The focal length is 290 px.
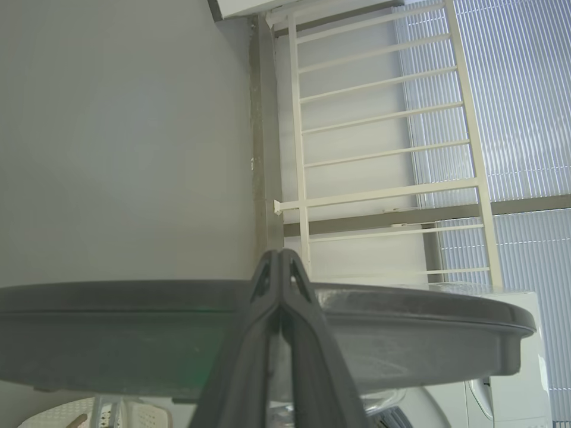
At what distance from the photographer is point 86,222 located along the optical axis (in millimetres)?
587

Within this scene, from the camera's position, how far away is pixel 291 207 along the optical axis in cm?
128.4

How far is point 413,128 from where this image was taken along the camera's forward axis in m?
1.17

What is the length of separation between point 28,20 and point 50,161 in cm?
27.2

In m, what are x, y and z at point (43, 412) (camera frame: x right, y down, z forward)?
(-0.393, 0.324, 0.456)

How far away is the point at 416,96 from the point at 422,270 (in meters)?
0.70

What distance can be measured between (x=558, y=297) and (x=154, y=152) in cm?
141.0

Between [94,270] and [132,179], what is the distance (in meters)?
0.23

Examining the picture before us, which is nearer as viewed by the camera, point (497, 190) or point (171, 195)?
point (171, 195)

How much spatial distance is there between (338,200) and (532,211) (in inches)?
28.05

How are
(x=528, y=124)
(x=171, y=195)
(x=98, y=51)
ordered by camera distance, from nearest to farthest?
(x=98, y=51) → (x=171, y=195) → (x=528, y=124)

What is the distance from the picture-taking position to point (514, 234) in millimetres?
1044

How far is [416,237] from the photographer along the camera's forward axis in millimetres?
1139

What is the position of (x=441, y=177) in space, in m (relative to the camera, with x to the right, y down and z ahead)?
(0.610, -0.142, 1.124)

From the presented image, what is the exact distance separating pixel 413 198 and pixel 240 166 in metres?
0.73

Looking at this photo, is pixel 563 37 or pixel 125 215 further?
pixel 563 37

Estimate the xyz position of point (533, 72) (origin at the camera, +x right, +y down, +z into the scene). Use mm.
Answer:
(969, -553, 1075)

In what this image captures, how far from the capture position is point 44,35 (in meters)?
0.54

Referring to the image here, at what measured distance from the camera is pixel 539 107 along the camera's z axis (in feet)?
3.42

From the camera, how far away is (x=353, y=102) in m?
1.26

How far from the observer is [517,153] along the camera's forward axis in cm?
105.8

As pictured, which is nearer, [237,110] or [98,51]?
[98,51]

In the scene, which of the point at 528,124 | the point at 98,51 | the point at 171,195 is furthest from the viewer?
the point at 528,124
